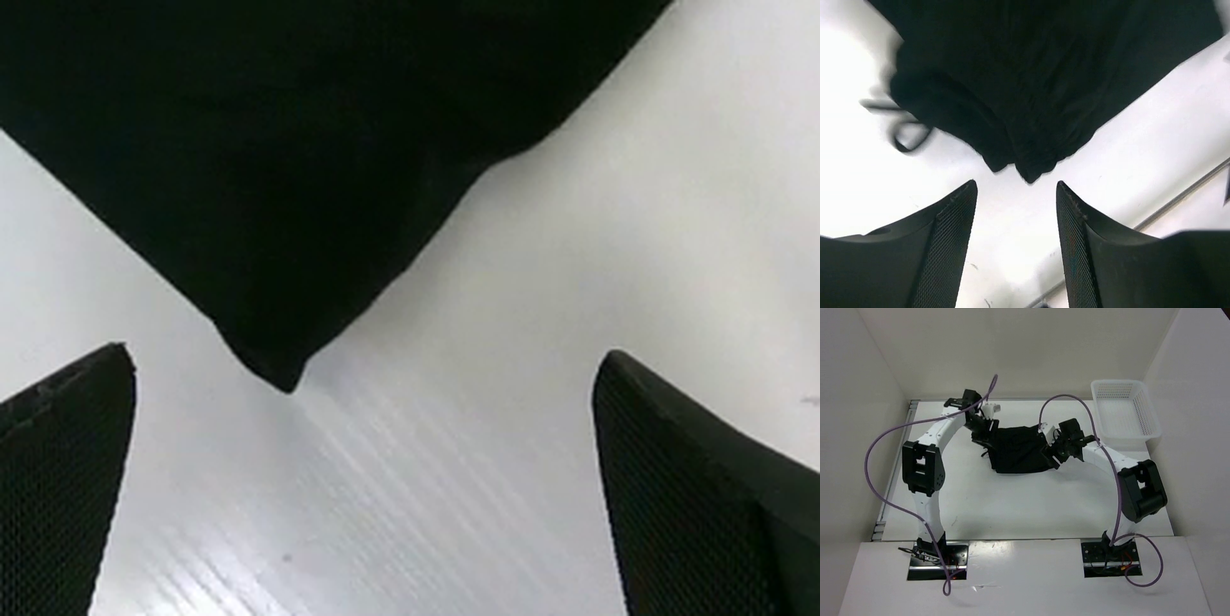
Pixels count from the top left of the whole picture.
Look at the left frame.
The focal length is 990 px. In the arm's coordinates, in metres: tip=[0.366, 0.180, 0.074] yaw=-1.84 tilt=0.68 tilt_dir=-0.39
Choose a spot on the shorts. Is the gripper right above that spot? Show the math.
Shorts: pixel (253, 26)
Where the gripper would land: (348, 297)
Error right in the image ~ -0.017 m
Error up in the image ~ 0.051 m
Image right, in the arm's axes = (cos(yaw), sin(yaw)) = (cos(-1.84), sin(-1.84)) = (-0.266, -0.964)
Image up, in the arm's axes = (-sin(yaw), cos(yaw)) = (0.964, -0.266)
Move = error right * image right + error up * image up = -0.017 * (-0.266, -0.964) + 0.051 * (0.964, -0.266) = (0.054, 0.003) m
Target = tip + move = (0.366, 0.180) + (0.054, 0.003) = (0.420, 0.183) m
Length of the move = sqrt(0.054**2 + 0.003**2) = 0.054 m
Lined up (within 0.02 m)? 0.054 >= 0.02, so no
